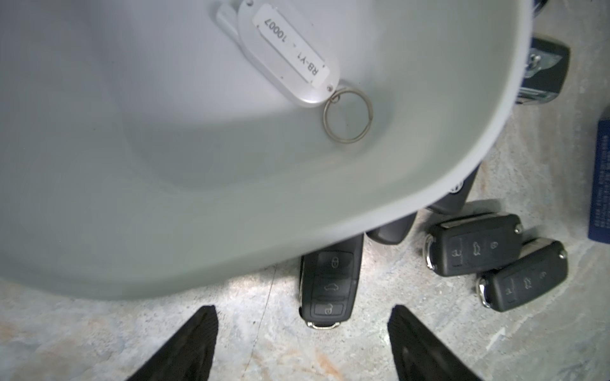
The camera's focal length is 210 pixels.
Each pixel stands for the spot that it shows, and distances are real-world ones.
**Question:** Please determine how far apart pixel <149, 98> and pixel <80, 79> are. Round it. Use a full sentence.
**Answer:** The real-world distance between pixel <149, 98> and pixel <80, 79> is approximately 3 centimeters.

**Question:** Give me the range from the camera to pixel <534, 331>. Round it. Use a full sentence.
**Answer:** The camera sees pixel <534, 331> at a depth of 18 centimeters.

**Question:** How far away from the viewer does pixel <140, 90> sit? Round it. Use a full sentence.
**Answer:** Along the camera's viewing axis, pixel <140, 90> is 10 centimeters out.

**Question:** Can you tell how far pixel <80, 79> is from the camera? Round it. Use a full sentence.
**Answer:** The scene depth at pixel <80, 79> is 10 centimeters.

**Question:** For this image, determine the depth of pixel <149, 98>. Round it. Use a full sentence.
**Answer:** The distance from the camera to pixel <149, 98> is 10 centimeters.

